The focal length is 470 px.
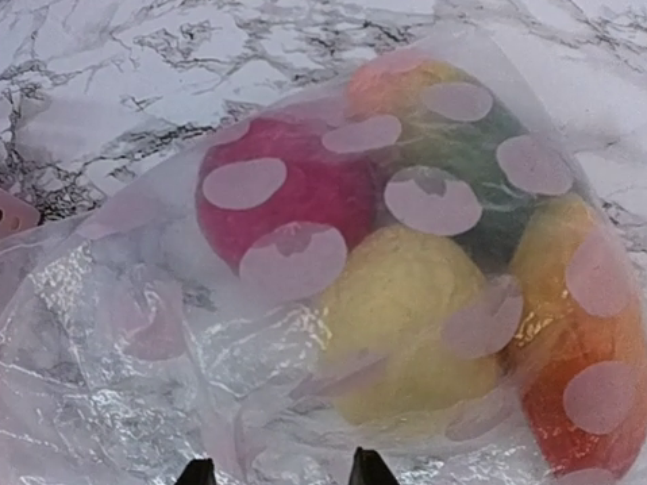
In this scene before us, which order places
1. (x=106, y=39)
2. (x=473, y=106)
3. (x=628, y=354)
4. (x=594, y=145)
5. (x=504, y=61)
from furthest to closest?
(x=106, y=39)
(x=504, y=61)
(x=594, y=145)
(x=473, y=106)
(x=628, y=354)

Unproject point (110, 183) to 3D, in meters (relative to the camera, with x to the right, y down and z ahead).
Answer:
(-0.134, -0.038, 0.271)

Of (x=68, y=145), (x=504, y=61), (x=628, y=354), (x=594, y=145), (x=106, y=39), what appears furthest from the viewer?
(x=106, y=39)

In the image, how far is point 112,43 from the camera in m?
0.314

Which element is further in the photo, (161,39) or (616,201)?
(161,39)

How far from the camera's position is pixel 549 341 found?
5.11 inches

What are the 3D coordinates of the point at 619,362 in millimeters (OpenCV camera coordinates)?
(92, 36, 122)

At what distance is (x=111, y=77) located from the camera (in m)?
0.302

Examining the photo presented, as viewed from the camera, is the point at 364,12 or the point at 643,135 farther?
the point at 364,12

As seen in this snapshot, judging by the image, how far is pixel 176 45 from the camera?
0.294m

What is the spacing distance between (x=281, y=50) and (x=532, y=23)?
0.154m

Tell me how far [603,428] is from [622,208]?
119 mm

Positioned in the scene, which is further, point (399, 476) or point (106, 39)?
point (106, 39)

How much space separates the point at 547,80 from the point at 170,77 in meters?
0.233

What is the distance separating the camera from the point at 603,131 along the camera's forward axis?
210 mm

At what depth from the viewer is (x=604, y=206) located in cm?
20.0

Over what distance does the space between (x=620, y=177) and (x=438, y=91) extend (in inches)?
4.49

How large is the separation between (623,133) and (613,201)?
0.133 ft

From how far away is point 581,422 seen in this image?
12.6 centimetres

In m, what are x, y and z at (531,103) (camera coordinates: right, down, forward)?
(0.111, -0.072, 0.223)

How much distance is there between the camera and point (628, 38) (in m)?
0.220

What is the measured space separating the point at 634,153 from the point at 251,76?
22.2 cm

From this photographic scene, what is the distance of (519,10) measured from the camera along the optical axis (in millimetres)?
241
